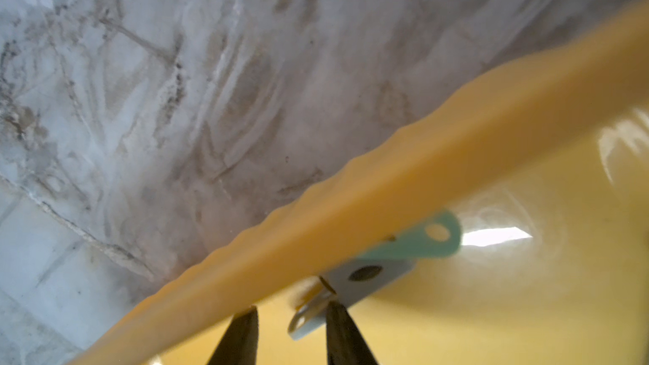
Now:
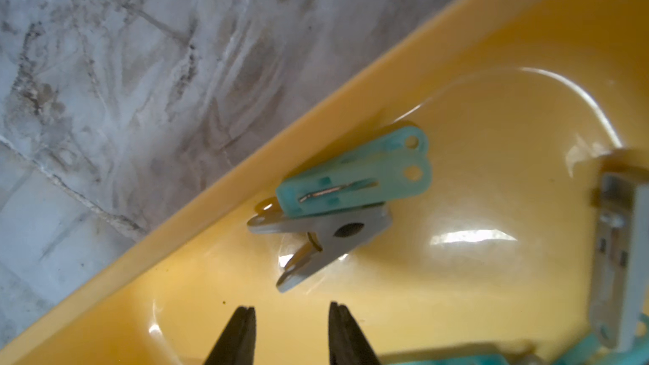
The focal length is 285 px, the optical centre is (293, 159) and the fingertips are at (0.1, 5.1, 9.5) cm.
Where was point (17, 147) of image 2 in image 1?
[4, 173]
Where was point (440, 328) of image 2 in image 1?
out of view
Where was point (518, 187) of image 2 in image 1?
[562, 226]
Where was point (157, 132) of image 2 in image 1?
[146, 159]
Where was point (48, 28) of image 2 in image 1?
[23, 47]
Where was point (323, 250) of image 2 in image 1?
[337, 293]
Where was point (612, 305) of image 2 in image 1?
out of view
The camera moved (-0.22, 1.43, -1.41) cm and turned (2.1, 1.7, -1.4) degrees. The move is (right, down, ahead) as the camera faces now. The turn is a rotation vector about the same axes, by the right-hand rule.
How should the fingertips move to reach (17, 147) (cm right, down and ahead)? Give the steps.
Same point in image 1: (4, 173)
Lens distortion: small
Corrected for the turn = (4, 173) rotated by (-2.1, -1.7, 1.4) degrees = (-15, 177)
Disparity in x = -15 - 17 = -32 px
Pixels from centre = -15 - 293 = -308 px
Depth = (focal length × move right - pixels from centre × move ahead) / disparity = (285 × (-0.22) - (-308) × (-1.41)) / (-32) = (-62.7 - 434.28) / (-32) = -496.98 / (-32) = 15.5 cm
Right of the camera = (x - centre x) × depth / focal length = (17 - 293) × 15.5 / 285 = -15.0 cm
Down from the camera = (y - centre y) × depth / focal length = (147 - 159) × 15.5 / 285 = -0.7 cm
Offset = (right, down, depth) - fingertips = (-15.0, -0.7, 15.5) - (0.1, 5.1, 9.5) = (-15.1, -5.8, 6.0) cm
Between the fingers? no
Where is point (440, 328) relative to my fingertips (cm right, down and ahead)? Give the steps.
Same point in image 1: out of view, so can't triangulate
Estimated depth ≈ 11.8 cm
Right of the camera ≈ 6.1 cm
Down from the camera ≈ 6.5 cm
Offset = (right, down, depth) - fingertips = (6.1, 6.5, 11.8) - (0.1, 5.1, 9.5) = (6.0, 1.4, 2.3) cm
Between the fingers? no
